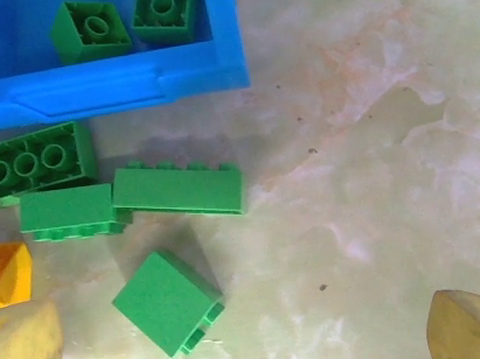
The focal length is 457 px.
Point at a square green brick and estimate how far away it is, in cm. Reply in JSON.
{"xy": [168, 301], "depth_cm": 20.9}
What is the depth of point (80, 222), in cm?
22.2
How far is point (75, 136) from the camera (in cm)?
24.7
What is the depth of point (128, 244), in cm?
24.9
